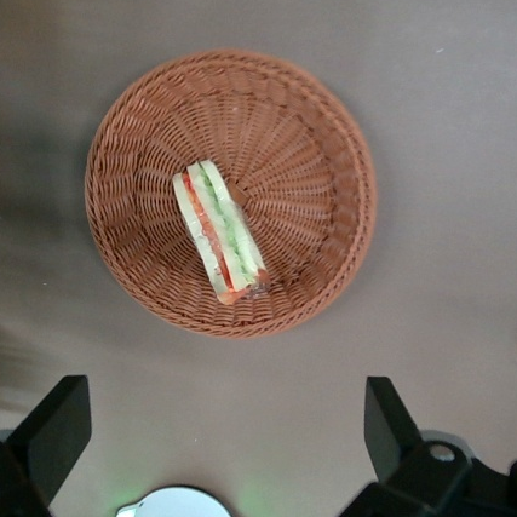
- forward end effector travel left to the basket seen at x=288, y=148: 34.7 centimetres
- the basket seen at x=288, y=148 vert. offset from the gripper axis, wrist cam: Up by 8.4 centimetres
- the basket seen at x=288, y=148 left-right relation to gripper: Right
